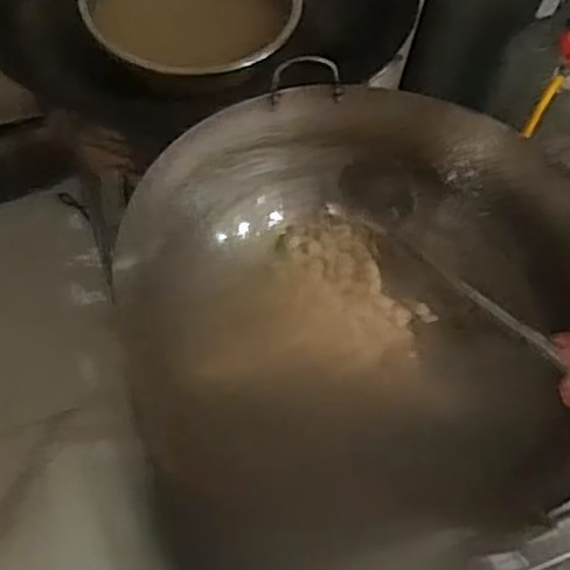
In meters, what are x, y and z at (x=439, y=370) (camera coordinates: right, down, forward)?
(0.203, 0.111, 1.019)

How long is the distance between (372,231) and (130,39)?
594 millimetres

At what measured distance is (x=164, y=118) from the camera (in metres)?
1.355

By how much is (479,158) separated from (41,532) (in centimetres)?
113.5

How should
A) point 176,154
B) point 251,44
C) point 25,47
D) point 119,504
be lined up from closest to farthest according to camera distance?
point 176,154
point 25,47
point 251,44
point 119,504

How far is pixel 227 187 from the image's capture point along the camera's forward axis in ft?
3.306

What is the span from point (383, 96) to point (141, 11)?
0.524m

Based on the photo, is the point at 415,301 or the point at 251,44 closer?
the point at 415,301

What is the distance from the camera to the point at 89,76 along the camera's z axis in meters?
1.295

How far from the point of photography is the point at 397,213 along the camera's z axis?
1057 mm

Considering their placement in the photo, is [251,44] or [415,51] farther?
[415,51]

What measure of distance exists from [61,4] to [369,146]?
0.639m

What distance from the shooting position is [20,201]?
76.78 inches

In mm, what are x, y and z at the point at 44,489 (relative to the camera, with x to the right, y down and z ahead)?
(-499, 424, 1563)

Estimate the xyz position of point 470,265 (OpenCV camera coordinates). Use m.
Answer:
(0.256, -0.028, 1.064)

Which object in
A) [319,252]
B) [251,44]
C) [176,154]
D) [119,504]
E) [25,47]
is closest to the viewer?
[176,154]

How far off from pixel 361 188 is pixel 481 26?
1.115 metres

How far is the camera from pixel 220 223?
101.6cm

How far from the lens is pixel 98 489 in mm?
1615

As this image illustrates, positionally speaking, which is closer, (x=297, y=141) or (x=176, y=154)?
(x=176, y=154)

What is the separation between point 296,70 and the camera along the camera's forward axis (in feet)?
3.290

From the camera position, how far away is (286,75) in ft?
3.276

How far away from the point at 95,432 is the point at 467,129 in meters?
1.057
